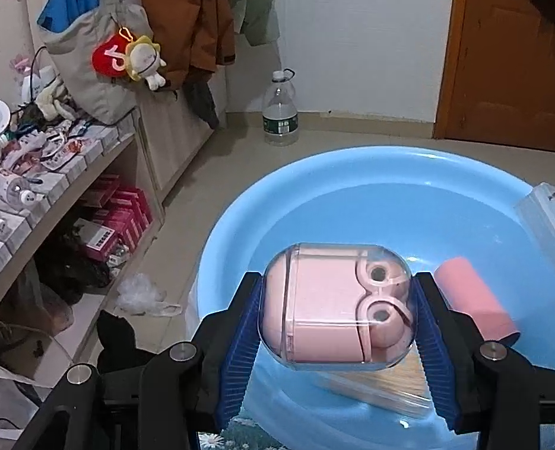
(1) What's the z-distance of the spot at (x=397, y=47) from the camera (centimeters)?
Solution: 133.2
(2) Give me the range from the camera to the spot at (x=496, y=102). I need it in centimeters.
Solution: 135.0
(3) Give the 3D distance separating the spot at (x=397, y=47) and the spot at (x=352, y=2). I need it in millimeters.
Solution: 272
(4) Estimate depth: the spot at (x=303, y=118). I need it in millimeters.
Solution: 1633
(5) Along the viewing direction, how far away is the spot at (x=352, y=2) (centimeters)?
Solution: 125.1
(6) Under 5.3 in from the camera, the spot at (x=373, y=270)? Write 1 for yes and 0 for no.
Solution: 1
